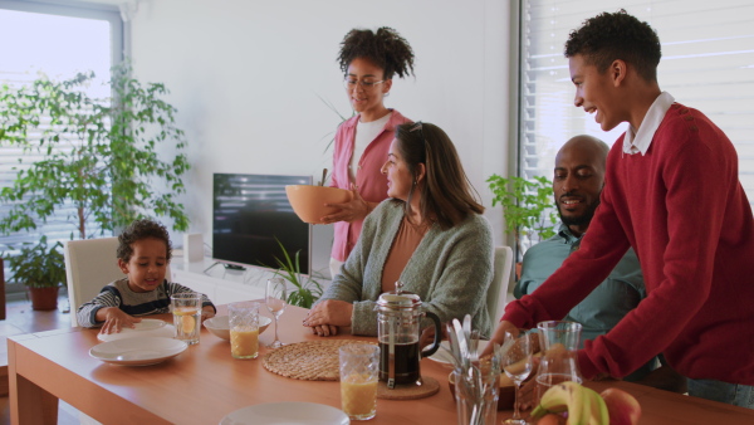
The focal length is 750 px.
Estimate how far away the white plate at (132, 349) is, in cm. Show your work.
Edges: (89, 351), (183, 351)
Physical span ≈ 22.4 cm
Span in pixels = 183 − 89 = 94 px
Distance from the camera = focal length × physical span ÷ span in pixels = 750 × 22.4 ÷ 94 = 178.7 cm
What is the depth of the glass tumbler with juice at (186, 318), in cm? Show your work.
Edges: (189, 292), (189, 344)
Physical span ≈ 13.4 cm
Span in pixels = 344 − 292 = 52 px
Distance from the camera = focal length × physical span ÷ span in pixels = 750 × 13.4 ÷ 52 = 193.3 cm
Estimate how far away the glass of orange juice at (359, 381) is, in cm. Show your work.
Edges: (359, 342), (359, 420)
Physical span ≈ 14.5 cm
Span in pixels = 420 − 342 = 78 px
Distance from the camera = focal length × physical span ÷ span in pixels = 750 × 14.5 ÷ 78 = 139.4 cm
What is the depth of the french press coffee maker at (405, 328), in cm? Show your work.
Edges: (398, 281), (404, 386)
Physical span ≈ 21.8 cm
Span in pixels = √((404 − 398)² + (386 − 281)²) = 105 px
Distance from the camera = focal length × physical span ÷ span in pixels = 750 × 21.8 ÷ 105 = 155.7 cm
